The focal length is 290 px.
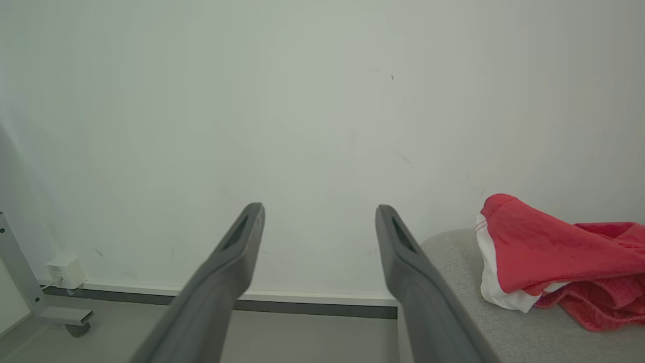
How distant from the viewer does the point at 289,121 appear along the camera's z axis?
2.038 feet

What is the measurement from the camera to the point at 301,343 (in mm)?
698

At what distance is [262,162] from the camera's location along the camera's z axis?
2.176ft

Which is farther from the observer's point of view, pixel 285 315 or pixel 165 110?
pixel 285 315

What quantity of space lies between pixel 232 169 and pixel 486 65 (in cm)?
56.7

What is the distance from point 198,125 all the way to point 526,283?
2.180ft

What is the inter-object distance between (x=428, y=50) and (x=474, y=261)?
379mm

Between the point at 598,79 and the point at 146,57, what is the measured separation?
894mm

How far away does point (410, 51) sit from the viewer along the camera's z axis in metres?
0.538

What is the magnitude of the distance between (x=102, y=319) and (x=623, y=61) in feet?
4.552

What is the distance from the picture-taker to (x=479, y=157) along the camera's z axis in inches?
22.61

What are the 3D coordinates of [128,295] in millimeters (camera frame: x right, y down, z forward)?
(-617, 362, 879)

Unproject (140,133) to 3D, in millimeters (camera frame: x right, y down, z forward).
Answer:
(-442, -116, 696)

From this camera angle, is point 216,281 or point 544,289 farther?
point 544,289

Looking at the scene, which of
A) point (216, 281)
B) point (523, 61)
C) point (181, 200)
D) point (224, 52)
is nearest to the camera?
point (216, 281)

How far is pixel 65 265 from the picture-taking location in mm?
847

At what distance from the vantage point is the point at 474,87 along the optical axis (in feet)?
1.760

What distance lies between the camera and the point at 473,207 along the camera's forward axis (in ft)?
1.997

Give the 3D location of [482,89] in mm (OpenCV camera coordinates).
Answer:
(297, -171, 535)

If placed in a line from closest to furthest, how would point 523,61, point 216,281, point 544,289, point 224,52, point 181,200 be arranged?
point 216,281 < point 544,289 < point 523,61 < point 224,52 < point 181,200

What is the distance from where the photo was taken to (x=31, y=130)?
75.6 centimetres

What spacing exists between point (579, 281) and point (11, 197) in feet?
4.444

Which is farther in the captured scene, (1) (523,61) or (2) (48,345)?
(2) (48,345)
